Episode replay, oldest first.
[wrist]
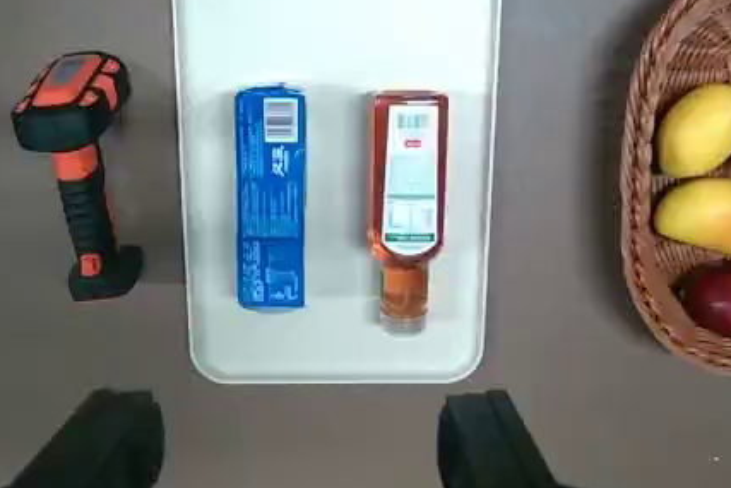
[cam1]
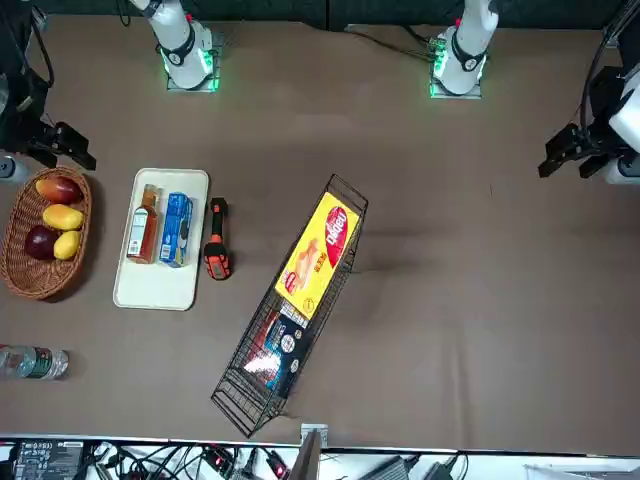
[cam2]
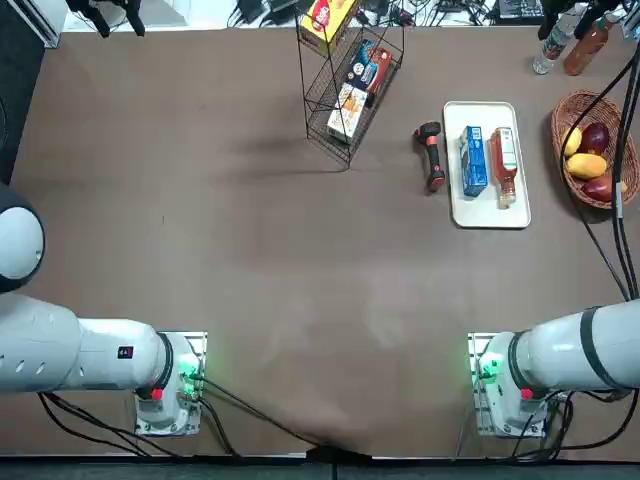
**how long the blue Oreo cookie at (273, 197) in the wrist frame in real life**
approx. 6.9 inches

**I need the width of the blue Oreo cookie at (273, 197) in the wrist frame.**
approx. 2.1 inches

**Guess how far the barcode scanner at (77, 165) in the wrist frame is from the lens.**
approx. 19.2 inches

